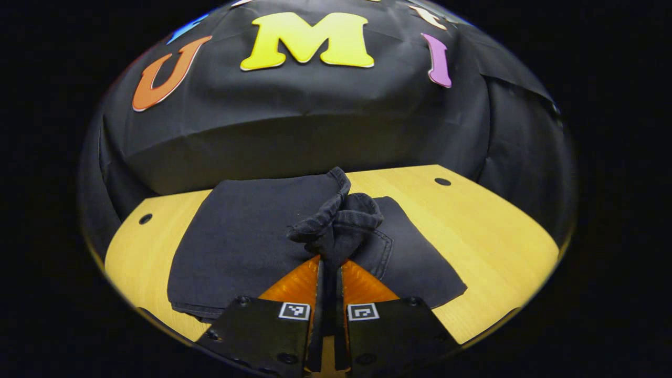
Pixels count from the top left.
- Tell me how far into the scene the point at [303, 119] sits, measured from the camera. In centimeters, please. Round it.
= 35
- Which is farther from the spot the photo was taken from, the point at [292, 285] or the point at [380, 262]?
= point at [380, 262]
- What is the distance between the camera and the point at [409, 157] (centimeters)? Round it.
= 49
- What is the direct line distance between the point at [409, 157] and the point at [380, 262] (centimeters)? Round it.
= 44
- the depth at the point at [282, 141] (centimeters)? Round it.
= 36
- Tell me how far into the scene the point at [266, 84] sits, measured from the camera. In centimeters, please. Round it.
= 29
